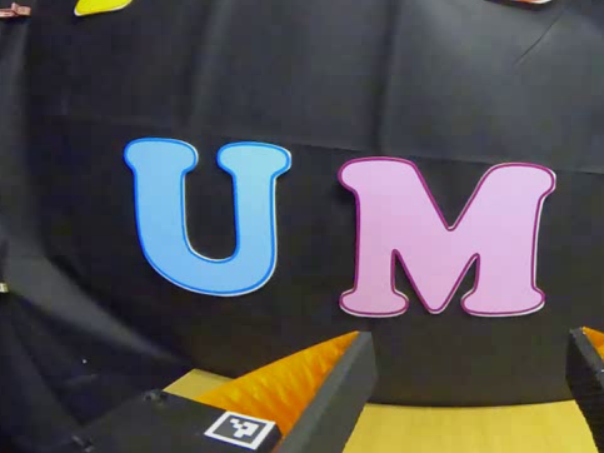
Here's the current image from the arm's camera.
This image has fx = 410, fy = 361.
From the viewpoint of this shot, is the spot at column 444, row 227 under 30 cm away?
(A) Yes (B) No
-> B
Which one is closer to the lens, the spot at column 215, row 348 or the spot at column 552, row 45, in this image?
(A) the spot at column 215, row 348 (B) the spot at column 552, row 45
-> B
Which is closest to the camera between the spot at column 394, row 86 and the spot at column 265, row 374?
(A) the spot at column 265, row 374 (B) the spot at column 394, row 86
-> A
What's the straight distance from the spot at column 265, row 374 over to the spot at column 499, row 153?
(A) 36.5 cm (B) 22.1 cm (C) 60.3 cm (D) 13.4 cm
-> C
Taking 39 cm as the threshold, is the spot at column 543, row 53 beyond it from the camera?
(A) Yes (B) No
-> A
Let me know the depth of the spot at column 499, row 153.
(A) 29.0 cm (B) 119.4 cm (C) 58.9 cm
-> C
